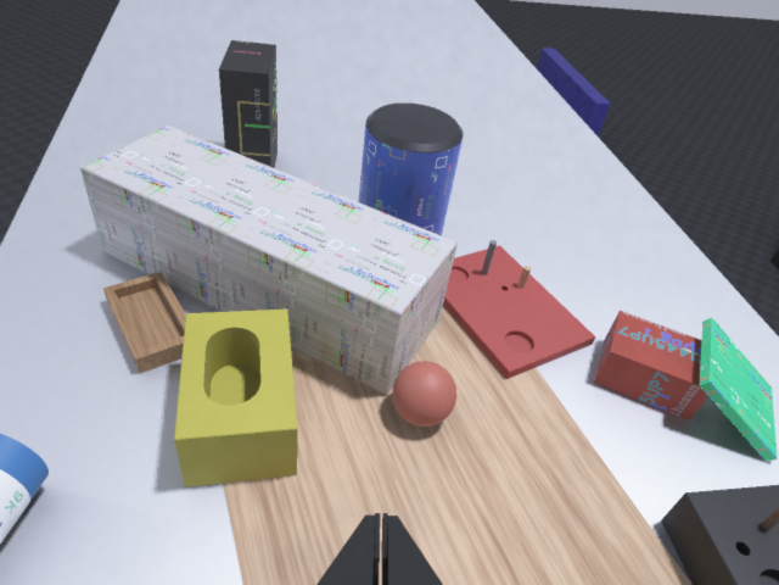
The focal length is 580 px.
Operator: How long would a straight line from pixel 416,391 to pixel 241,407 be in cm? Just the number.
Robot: 10
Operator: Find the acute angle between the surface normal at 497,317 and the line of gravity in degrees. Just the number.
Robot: 0
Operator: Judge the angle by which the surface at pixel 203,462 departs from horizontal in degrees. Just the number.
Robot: 90
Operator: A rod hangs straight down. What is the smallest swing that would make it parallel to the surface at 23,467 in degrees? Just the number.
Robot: 30
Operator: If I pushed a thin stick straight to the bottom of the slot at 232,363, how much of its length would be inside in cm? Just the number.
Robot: 3
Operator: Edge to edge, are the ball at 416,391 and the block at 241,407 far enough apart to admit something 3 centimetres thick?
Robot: yes
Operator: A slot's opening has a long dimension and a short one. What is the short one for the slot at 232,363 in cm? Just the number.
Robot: 3
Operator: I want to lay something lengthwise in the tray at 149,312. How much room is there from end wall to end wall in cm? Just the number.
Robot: 6
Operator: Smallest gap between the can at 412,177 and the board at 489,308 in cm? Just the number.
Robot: 1
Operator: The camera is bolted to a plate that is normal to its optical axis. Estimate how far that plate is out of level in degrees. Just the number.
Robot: 48
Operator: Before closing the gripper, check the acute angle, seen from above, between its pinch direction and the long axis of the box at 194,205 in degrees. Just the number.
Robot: 28
